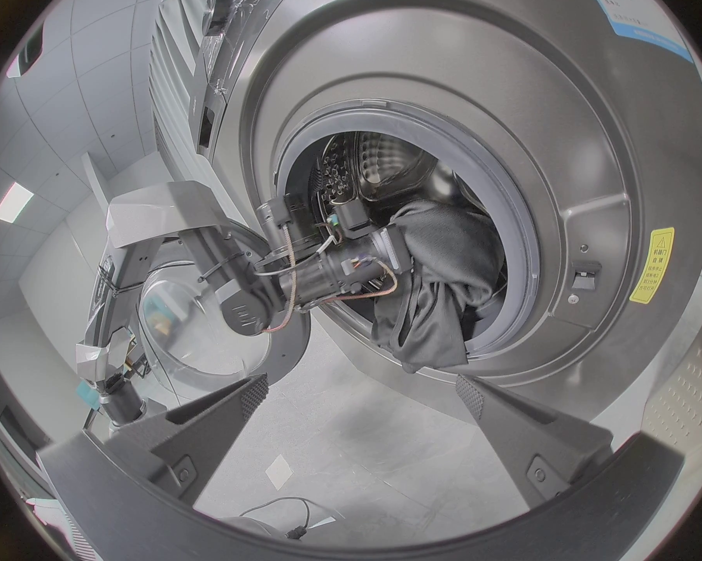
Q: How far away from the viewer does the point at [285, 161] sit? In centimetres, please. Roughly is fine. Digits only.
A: 19
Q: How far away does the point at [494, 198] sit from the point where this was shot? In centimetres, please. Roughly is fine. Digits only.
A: 10
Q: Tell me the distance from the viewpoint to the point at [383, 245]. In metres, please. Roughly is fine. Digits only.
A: 0.20
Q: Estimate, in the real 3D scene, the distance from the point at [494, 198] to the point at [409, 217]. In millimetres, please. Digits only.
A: 103
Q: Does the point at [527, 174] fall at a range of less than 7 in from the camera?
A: yep
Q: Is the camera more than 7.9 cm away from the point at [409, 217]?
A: yep
